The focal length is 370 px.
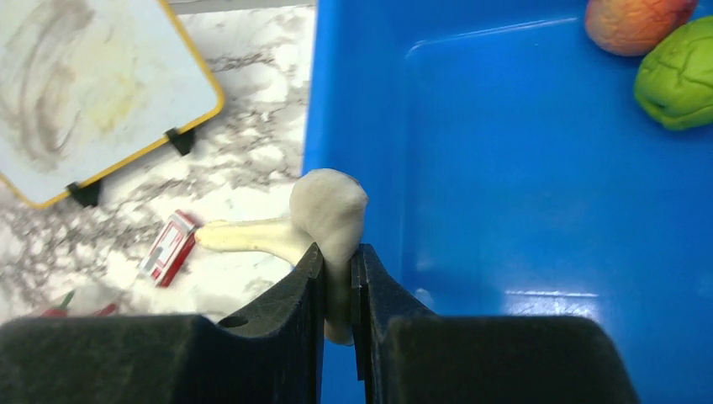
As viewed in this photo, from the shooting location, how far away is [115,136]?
40.3 cm

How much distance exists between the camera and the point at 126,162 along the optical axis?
0.42 meters

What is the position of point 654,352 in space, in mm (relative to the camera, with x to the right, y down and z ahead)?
(199, 99, 242)

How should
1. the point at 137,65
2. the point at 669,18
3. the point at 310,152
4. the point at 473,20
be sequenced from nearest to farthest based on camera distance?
1. the point at 310,152
2. the point at 669,18
3. the point at 473,20
4. the point at 137,65

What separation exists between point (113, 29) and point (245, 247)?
33.2 centimetres

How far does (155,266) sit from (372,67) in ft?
0.97

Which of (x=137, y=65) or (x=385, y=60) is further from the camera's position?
(x=137, y=65)

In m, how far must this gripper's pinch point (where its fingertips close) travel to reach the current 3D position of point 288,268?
0.21

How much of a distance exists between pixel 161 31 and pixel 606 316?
1.498 feet

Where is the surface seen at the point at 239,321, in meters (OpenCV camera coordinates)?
(-0.024, 0.023, 0.072)

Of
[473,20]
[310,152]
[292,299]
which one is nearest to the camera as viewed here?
[292,299]

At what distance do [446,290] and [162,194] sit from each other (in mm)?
334

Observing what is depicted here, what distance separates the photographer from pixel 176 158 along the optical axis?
1.402 ft

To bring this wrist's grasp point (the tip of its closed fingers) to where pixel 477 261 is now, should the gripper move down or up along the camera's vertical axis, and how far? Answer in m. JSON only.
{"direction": "down", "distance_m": 0.027}

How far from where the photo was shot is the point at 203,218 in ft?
1.29

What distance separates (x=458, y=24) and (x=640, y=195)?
21.0 cm

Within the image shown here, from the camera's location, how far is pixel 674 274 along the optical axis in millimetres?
248

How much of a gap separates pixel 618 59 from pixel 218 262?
1.333 ft

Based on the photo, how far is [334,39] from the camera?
0.790 feet

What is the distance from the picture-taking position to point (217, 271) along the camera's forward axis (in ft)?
1.22

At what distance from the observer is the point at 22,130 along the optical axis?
1.320 ft

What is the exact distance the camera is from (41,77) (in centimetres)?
37.6

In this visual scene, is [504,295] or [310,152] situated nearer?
[310,152]

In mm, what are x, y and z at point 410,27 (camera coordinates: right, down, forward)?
(49, -167, 342)

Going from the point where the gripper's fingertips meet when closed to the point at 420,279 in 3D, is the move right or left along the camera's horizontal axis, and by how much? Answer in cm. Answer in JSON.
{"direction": "right", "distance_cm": 5.8}

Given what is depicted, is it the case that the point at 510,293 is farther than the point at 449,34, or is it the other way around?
the point at 449,34

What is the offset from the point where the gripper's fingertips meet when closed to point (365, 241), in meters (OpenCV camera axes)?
(0.011, 0.009, 0.116)
